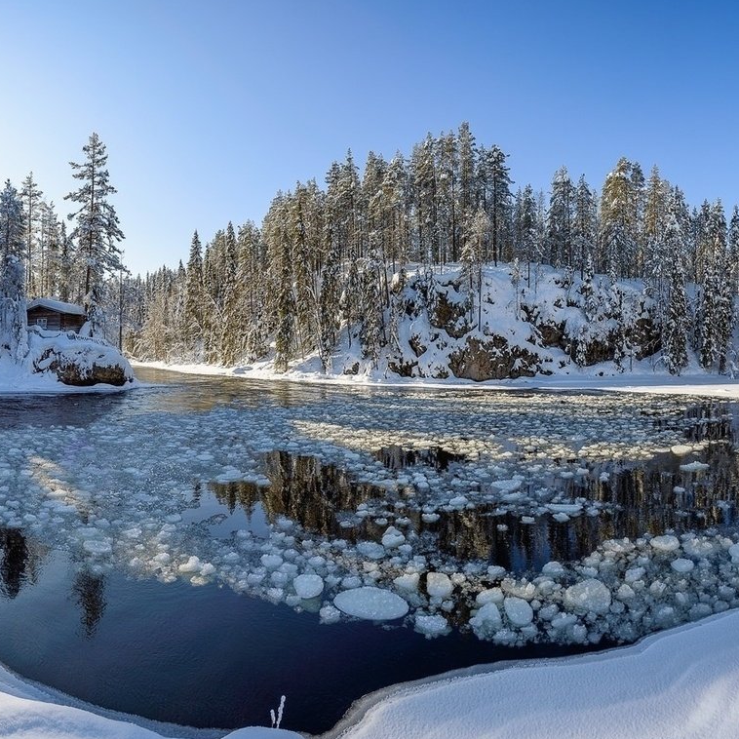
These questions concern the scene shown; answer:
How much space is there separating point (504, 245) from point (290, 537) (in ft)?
234

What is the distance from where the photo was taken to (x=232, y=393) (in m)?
30.6

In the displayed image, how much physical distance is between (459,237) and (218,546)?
202 ft

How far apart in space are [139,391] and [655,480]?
29025 millimetres

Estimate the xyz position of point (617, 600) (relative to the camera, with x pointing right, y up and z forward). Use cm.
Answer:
(257, -240, 528)

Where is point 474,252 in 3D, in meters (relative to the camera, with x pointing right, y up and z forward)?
(9.60, 10.76, 48.39)

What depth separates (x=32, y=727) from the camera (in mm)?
2400

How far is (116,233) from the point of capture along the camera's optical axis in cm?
3690

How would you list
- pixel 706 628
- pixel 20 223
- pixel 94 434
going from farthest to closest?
1. pixel 20 223
2. pixel 94 434
3. pixel 706 628

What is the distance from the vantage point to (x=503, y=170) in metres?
60.4

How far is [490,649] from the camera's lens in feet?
14.3

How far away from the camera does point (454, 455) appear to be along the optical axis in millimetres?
12733

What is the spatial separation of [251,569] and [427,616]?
2.20 m

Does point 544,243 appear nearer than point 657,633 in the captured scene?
No

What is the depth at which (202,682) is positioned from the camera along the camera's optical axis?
3.81m

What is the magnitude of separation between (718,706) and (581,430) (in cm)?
1454

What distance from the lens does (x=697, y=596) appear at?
5328 millimetres

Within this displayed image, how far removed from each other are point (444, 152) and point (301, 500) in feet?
188

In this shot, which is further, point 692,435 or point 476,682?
point 692,435

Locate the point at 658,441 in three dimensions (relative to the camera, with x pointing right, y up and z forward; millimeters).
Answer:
(8419, -2119, 15154)

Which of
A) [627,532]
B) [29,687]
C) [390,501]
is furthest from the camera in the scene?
[390,501]

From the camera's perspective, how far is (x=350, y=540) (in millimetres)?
6885

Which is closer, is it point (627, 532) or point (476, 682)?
point (476, 682)
